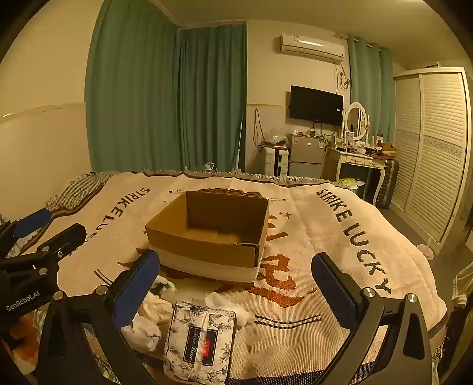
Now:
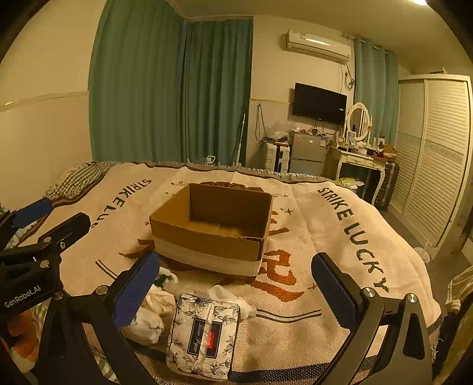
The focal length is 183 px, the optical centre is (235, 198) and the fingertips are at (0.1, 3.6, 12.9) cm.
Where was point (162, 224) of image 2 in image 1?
[159, 232]
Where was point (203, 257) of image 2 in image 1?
[199, 264]
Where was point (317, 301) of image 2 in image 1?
[317, 305]
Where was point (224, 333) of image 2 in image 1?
[220, 341]
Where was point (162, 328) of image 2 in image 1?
[159, 336]
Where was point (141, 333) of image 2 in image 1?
[139, 341]
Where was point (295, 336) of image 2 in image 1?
[294, 342]
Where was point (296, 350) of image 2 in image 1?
[295, 357]
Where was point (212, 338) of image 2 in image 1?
[208, 346]
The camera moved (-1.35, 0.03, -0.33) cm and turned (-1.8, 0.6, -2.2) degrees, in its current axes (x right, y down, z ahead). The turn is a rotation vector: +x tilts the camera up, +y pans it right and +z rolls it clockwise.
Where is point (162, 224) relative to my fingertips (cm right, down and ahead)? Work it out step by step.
In image 1: (159, 232)
Lens distortion: small
Corrected for the turn = (159, 232) rotated by (1.8, -0.6, 2.2) degrees = (156, 223)
Disparity in x = 156 - 162 = -6 px, too small to triangulate
Depth by eye ≈ 30.9 cm
Right of the camera ≈ -13.2 cm
Down from the camera ≈ 4.6 cm
From the fingertips = (right, down, depth) - fingertips = (-13.2, 4.6, 30.9) - (0.1, 3.6, 12.9) = (-13.3, 1.0, 18.0) cm
If I closed now, would that point be between the fingertips? no
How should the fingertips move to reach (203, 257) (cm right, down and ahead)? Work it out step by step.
In image 1: (199, 264)
Lens distortion: small
Corrected for the turn = (199, 264) rotated by (1.8, -0.6, 2.2) degrees = (195, 256)
Disparity in x = 195 - 203 = -8 px, too small to triangulate
Depth by eye ≈ 31.6 cm
Right of the camera ≈ -5.9 cm
Down from the camera ≈ 10.6 cm
From the fingertips = (right, down, depth) - fingertips = (-5.9, 10.6, 31.6) - (0.1, 3.6, 12.9) = (-6.0, 7.0, 18.7) cm
If I closed now, would that point be between the fingertips? no
